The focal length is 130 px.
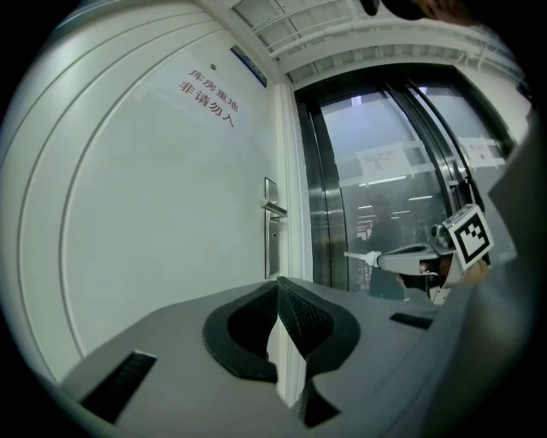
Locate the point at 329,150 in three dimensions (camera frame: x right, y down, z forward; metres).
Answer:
(0.398, -0.481, 0.820)

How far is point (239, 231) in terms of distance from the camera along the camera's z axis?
12.26 inches

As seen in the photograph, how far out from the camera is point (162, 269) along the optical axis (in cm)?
15.6

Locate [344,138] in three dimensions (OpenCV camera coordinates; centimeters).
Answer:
(51.2, -57.1, 77.5)

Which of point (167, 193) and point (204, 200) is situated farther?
point (204, 200)

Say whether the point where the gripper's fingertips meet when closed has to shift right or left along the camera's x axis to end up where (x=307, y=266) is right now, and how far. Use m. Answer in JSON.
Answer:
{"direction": "right", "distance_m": 0.146}

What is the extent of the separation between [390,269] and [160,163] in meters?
0.43

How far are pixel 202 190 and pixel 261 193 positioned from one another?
0.20m

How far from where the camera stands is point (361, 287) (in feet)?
1.95

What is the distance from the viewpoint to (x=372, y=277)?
57.6 cm

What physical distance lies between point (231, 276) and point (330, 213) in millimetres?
676

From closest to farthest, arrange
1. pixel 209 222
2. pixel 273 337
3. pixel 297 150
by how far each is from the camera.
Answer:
pixel 209 222 < pixel 273 337 < pixel 297 150

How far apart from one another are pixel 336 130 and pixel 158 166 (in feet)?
3.61

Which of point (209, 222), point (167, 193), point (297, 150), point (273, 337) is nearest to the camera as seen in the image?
point (167, 193)

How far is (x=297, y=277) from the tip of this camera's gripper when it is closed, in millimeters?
385

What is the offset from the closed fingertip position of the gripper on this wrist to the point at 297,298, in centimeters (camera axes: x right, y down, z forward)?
(0.8, 0.1, -3.2)

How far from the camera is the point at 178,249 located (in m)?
0.18

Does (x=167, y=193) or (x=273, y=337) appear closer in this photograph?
(x=167, y=193)

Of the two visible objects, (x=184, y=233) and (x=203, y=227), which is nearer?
(x=184, y=233)

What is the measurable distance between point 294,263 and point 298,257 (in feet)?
0.10

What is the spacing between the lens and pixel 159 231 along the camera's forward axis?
6.37 inches

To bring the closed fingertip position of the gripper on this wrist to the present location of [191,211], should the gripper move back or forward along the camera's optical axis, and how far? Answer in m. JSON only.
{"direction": "forward", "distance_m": 0.103}

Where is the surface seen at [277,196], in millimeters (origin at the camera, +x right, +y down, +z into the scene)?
(13, -77, 469)

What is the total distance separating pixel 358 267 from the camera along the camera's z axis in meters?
0.63

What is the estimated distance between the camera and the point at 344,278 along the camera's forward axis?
0.65 metres

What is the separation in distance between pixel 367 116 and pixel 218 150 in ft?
3.63

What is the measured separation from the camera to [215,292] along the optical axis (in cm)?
22.9
